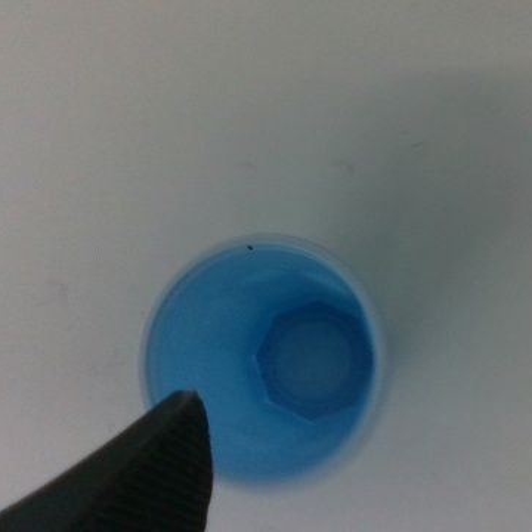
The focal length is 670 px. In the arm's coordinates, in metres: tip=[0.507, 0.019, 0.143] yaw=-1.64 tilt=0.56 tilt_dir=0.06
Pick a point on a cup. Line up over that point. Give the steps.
Cup: pixel (262, 361)
Going straight down, the gripper lands at: (419, 427)
Offset right in the image ≈ -0.062 m
Offset up in the image ≈ 0.026 m
Image right, in the arm's axes = (cos(yaw), sin(yaw)) = (cos(-1.64), sin(-1.64)) = (-0.069, -0.998)
Image up, in the arm's axes = (-sin(yaw), cos(yaw)) = (0.998, -0.069)
Move = offset right × image right + offset up × image up = -0.062 × (-0.069, -0.998) + 0.026 × (0.998, -0.069) = (0.030, 0.060) m
New position = tip + move = (0.507, 0.019) + (0.030, 0.060) = (0.537, 0.079) m
Length of the move = √(0.030² + 0.060²) = 0.067 m
Lined up before moving (within 0.02 m)? 0.067 ≥ 0.02, so no
